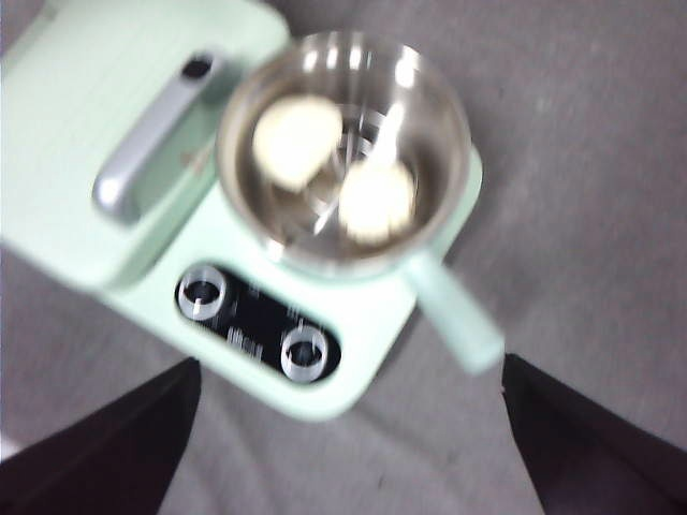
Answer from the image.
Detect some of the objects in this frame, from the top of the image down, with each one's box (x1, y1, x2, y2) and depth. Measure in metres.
- light green electric cooker: [2, 0, 503, 421]; 0.345 m
- metal pot: [217, 32, 502, 371]; 0.322 m

